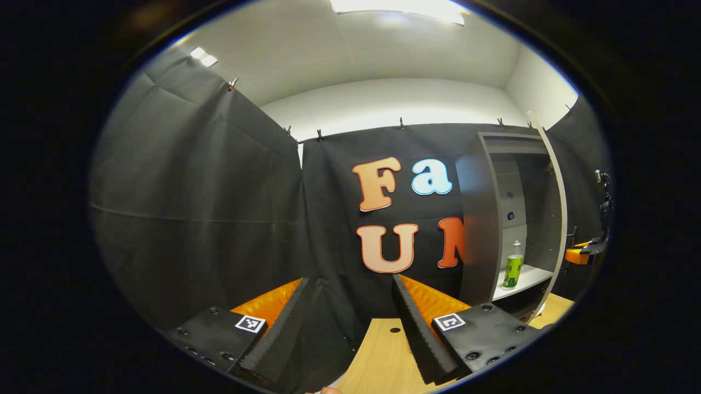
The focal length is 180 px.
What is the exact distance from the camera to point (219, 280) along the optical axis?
0.349 m

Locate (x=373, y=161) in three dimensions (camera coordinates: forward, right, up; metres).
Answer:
(1.071, 0.149, 0.267)

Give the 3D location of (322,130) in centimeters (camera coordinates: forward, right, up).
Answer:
(127.4, -21.1, 61.5)

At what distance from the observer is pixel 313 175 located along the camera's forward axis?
3.745 feet

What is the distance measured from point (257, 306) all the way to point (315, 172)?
1.109m

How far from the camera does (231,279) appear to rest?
39.7 cm

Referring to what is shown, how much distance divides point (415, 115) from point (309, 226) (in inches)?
65.85

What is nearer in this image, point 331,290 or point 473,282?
point 473,282

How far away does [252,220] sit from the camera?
58.9cm

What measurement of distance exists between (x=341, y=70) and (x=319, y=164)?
6.025 ft

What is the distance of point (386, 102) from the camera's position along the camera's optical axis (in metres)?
1.754

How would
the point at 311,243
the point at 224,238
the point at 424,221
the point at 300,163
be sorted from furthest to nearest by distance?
the point at 300,163, the point at 311,243, the point at 424,221, the point at 224,238

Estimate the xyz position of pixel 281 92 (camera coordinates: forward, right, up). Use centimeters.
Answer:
(215.1, -108.0, 192.5)

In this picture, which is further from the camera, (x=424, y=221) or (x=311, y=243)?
(x=311, y=243)

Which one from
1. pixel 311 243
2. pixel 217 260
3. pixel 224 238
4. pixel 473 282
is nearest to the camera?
pixel 217 260

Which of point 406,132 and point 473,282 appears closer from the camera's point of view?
point 473,282

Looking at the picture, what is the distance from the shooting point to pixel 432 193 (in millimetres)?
922

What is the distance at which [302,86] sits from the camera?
206.8cm

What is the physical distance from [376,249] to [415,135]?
33.98 inches

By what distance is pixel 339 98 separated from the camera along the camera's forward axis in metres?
1.953

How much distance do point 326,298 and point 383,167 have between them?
3.185 ft

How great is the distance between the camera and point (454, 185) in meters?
0.893

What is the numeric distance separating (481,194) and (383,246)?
61.4 cm
